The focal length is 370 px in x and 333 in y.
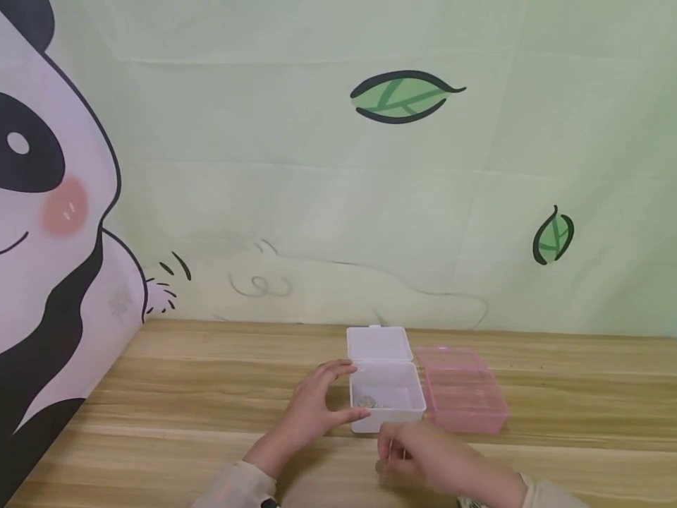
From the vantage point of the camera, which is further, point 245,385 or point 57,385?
point 245,385

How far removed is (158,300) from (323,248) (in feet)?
1.13

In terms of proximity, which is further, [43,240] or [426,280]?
[426,280]

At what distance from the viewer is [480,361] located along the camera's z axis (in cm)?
60.8

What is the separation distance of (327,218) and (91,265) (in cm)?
35.8

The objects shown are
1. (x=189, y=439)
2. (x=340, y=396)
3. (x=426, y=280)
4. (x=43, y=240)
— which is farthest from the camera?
(x=426, y=280)

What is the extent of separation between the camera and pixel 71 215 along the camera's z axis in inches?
18.50

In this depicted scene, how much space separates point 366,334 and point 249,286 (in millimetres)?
226

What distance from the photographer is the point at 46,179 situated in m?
0.43

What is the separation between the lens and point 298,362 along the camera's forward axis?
633 mm

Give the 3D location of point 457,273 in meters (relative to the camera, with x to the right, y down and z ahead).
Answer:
(0.203, 0.038, 0.630)

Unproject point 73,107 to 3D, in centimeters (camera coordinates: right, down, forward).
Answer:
(-33.3, -20.5, 44.9)

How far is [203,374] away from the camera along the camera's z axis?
598 millimetres

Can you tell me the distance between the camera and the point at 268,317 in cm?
69.5

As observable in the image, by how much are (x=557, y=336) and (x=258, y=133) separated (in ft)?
2.11

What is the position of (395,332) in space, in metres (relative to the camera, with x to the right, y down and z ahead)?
(0.094, 0.144, 0.606)

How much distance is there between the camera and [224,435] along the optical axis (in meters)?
0.50

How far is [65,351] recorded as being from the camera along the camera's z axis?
18.47 inches

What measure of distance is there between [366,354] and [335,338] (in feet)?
0.42

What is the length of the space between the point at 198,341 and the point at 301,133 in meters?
0.45

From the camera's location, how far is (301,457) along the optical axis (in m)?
0.48

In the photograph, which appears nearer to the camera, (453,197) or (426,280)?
(453,197)

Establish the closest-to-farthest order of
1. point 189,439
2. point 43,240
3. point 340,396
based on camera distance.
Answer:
point 43,240 < point 189,439 < point 340,396
